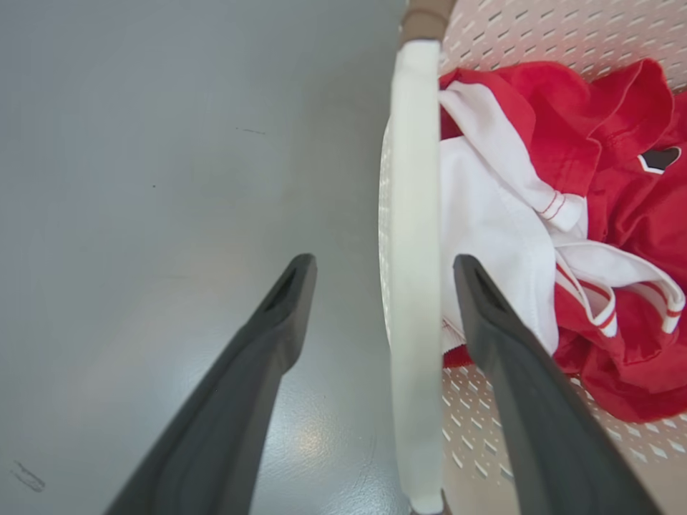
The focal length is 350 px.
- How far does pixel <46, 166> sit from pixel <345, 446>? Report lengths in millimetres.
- 258 millimetres
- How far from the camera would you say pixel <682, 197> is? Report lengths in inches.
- 6.7 inches
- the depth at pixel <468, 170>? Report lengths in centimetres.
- 14.9 centimetres
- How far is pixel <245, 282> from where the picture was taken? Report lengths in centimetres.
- 23.3 centimetres
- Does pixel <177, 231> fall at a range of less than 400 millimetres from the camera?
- Yes
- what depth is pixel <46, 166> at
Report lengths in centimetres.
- 20.8 centimetres
